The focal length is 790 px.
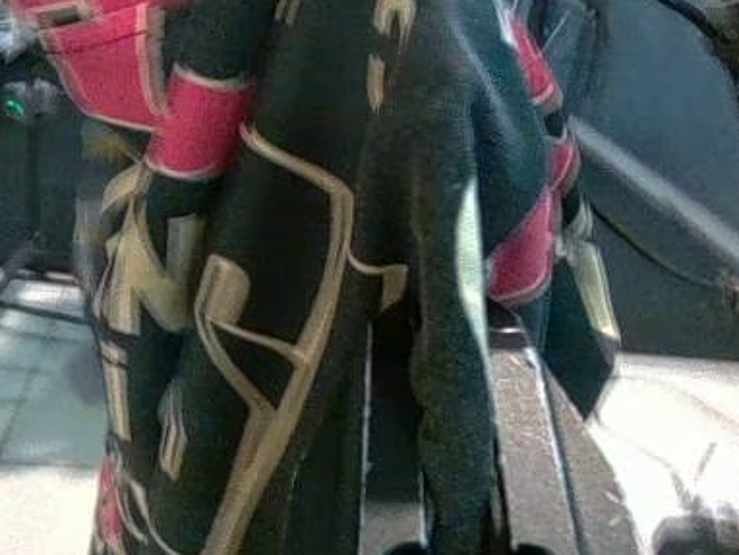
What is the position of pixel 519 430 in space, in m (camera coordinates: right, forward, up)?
(0.014, 0.074, -0.014)

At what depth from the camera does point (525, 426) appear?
2.94 inches

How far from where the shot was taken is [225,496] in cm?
12.7

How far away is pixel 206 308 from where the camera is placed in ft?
0.394

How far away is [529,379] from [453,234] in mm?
16

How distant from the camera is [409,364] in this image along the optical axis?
79mm

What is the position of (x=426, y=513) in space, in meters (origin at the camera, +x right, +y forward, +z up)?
(0.005, 0.070, -0.021)

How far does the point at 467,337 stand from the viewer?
2.94 inches

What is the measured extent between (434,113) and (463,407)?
0.097 feet

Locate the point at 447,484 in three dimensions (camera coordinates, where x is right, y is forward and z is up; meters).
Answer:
(0.007, 0.071, -0.018)

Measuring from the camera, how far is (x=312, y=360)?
116mm

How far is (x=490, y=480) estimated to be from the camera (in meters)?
0.071

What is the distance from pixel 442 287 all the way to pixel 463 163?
0.012m

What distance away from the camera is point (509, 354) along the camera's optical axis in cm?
8.0

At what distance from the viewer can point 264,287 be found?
116mm
